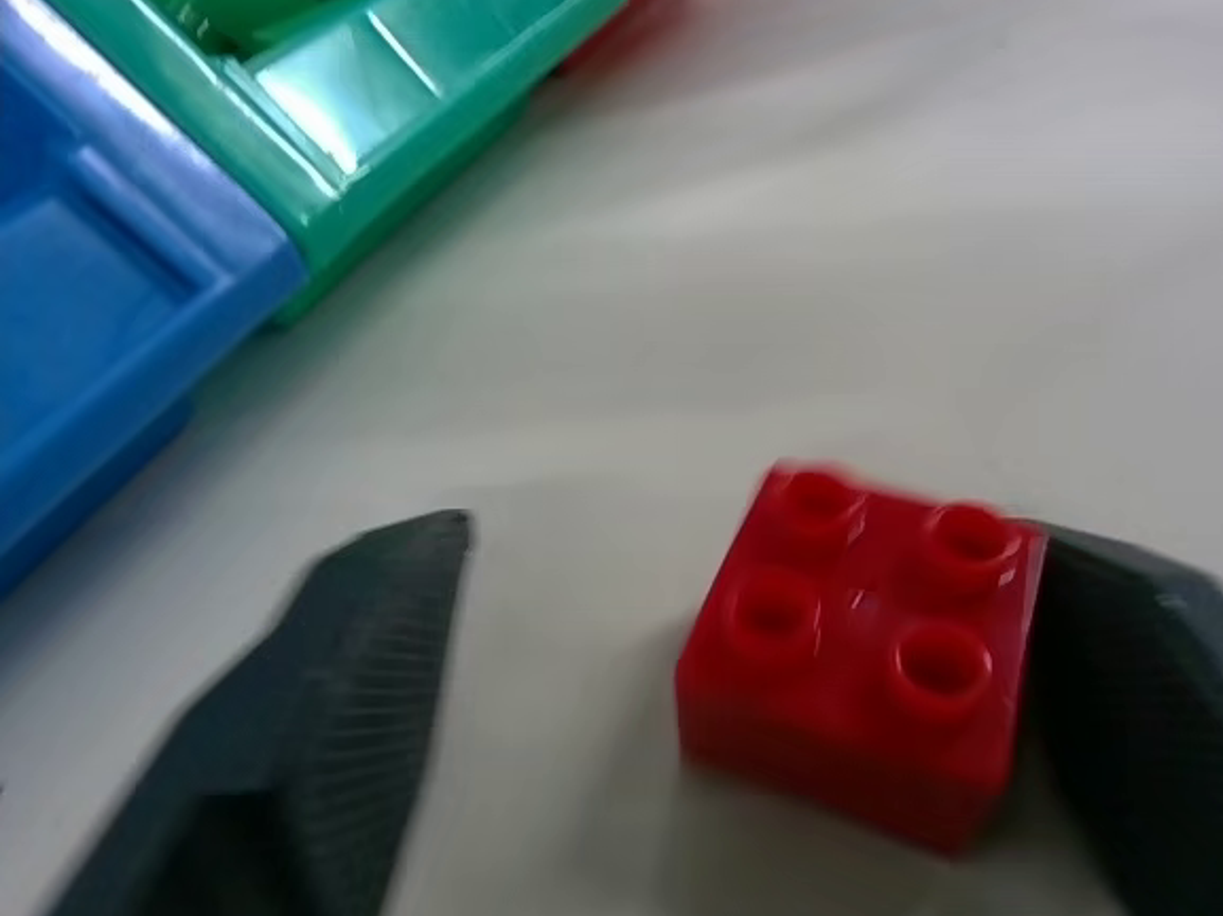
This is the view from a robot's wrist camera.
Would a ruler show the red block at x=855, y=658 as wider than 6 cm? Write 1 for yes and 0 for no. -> 0
